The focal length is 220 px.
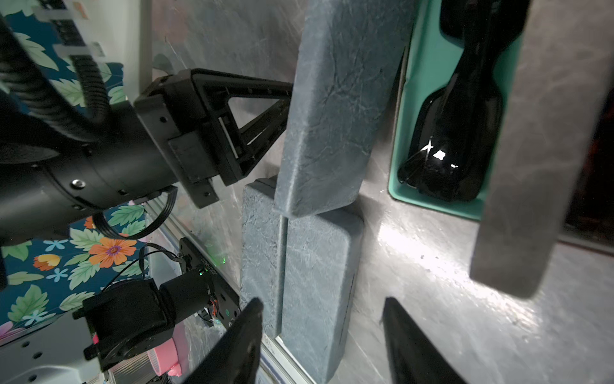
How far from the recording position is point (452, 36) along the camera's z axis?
4.92 inches

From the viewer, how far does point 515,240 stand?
6.5 centimetres

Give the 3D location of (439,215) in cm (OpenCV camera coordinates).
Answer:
(8.9, 1.8, 15.1)

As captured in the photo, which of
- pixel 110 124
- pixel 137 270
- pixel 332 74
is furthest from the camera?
pixel 137 270

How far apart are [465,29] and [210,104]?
0.492 feet

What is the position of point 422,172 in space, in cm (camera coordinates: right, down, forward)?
(7.1, -1.0, 13.9)

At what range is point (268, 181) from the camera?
0.237m

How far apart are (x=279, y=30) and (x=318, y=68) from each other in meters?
0.145

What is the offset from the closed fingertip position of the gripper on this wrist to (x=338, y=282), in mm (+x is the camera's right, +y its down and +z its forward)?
(20, 19, 76)

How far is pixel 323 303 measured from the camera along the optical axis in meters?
0.185

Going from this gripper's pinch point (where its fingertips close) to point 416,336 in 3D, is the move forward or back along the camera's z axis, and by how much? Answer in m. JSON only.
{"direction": "back", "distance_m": 0.028}

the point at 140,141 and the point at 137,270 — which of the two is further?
the point at 137,270

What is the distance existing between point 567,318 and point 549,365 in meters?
0.032

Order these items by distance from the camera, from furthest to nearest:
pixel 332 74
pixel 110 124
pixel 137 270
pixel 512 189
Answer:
pixel 137 270 → pixel 110 124 → pixel 332 74 → pixel 512 189

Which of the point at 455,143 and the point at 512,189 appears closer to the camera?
the point at 512,189

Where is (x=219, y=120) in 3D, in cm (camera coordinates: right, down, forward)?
(-6.2, -4.3, 14.4)

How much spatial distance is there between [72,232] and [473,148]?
739 millimetres

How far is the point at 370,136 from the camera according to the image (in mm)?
144

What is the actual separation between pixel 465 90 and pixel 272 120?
5.28 inches

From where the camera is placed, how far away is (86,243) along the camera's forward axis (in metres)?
0.510

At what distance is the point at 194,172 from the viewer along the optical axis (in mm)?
126

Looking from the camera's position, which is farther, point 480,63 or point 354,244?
point 354,244

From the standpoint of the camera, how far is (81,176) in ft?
0.407

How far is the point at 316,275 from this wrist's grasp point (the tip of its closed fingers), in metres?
0.092

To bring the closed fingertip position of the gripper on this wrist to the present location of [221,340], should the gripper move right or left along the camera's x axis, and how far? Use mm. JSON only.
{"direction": "left", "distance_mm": 32}

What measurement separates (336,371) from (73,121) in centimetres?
29.2

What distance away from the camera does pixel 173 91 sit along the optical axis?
121mm
